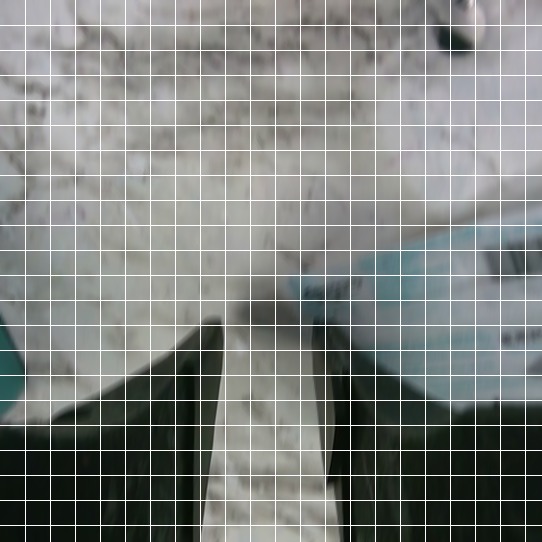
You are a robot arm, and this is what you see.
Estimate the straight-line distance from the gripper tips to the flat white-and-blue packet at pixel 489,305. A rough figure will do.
7 cm.

